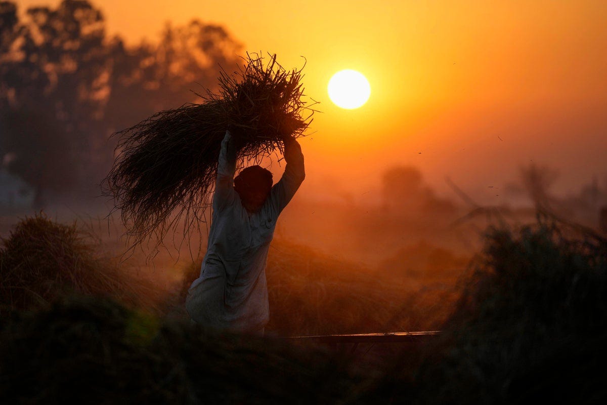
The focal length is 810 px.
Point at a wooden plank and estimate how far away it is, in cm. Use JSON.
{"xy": [371, 337], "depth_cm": 414.8}
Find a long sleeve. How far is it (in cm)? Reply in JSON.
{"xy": [225, 173], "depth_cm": 438.7}
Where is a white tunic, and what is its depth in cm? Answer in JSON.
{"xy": [239, 250], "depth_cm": 453.6}
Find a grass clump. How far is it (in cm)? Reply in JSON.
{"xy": [193, 147], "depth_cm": 471.8}
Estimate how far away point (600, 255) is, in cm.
280.5
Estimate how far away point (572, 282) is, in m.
2.723
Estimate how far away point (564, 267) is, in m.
2.763
